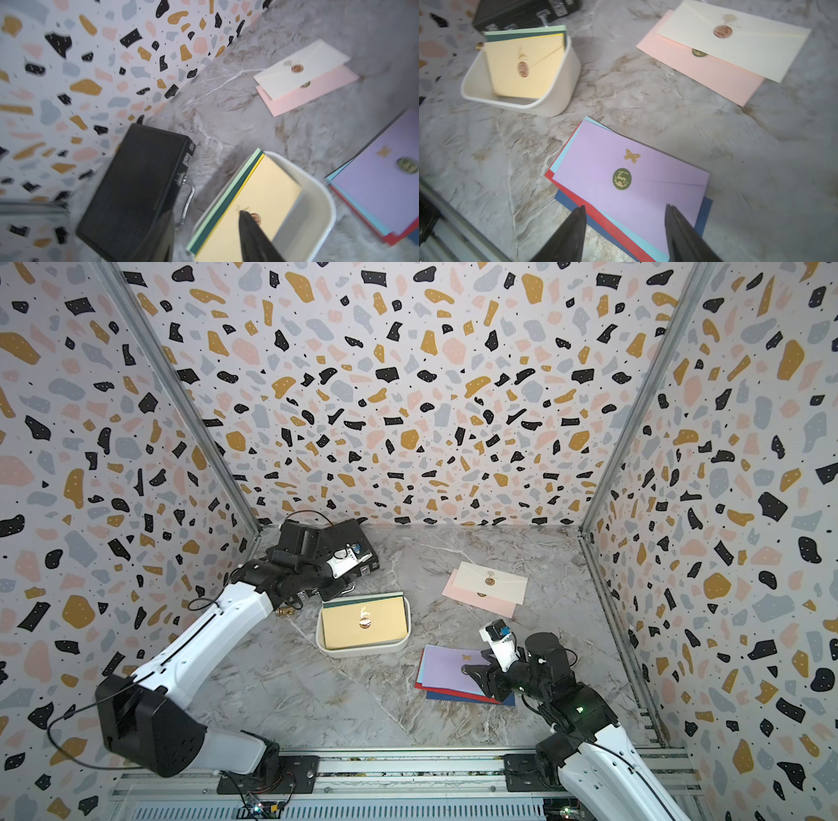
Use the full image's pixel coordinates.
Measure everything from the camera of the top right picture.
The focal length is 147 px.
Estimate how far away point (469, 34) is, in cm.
55.3
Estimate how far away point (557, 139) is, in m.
0.284
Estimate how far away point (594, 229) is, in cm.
21.7
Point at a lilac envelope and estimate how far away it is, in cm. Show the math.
Position in the image: (634, 181)
Edges: (568, 150), (696, 218)
Size in the image = √((696 - 568)² + (218 - 150)²) = 145 px
True size ≈ 21.9 cm
Distance from the camera = focal length · true size / size in the image = 147 · 21.9 / 145 = 22.2 cm
